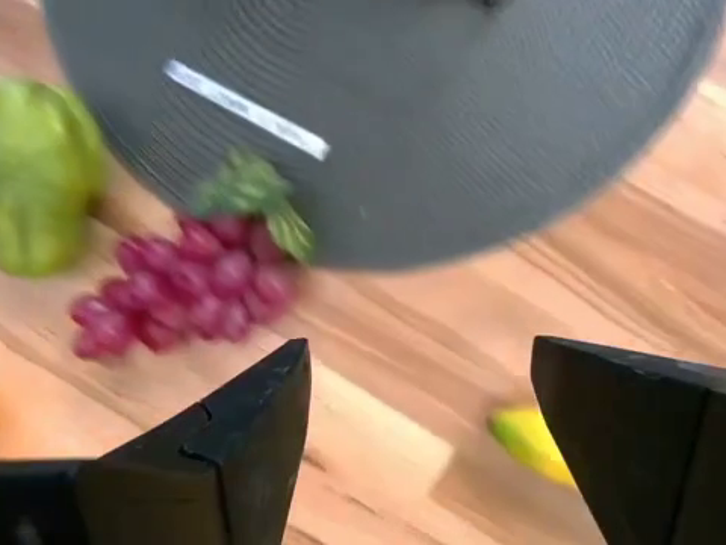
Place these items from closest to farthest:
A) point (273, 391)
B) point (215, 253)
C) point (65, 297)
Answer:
1. point (273, 391)
2. point (215, 253)
3. point (65, 297)

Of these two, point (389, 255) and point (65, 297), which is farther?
point (65, 297)

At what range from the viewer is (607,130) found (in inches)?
9.49

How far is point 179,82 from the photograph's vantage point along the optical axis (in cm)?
27.5

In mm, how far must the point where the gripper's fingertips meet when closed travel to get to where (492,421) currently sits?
153

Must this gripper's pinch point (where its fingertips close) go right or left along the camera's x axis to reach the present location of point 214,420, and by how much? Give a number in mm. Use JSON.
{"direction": "left", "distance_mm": 35}

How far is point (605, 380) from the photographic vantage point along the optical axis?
78 millimetres

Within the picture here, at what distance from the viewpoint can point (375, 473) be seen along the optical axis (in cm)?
27.2

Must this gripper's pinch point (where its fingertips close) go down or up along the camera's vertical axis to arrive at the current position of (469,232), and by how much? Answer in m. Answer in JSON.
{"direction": "up", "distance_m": 0.040}

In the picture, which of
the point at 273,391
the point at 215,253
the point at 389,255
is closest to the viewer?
the point at 273,391

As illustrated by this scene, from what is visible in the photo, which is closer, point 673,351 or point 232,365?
point 673,351

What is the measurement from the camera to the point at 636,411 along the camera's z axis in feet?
0.228

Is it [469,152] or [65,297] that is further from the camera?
[65,297]

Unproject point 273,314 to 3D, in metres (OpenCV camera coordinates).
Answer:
(-0.045, 0.021, 0.250)

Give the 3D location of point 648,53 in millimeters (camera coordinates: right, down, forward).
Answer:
(141, -108, 236)

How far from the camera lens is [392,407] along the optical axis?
0.269 meters

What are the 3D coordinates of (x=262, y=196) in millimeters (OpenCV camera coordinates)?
(-47, -36, 230)

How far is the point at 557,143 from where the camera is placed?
24.5 centimetres

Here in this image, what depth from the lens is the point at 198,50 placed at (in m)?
0.272

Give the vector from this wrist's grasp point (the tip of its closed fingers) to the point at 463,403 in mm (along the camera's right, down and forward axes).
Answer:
(40, 52, 154)

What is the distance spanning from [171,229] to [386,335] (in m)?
0.136

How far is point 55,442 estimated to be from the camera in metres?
0.305

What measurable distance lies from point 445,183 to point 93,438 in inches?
10.15

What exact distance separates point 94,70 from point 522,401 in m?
0.302

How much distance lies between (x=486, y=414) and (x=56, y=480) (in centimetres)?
24.9

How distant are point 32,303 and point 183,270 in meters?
0.134

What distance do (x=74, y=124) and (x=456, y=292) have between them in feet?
0.695
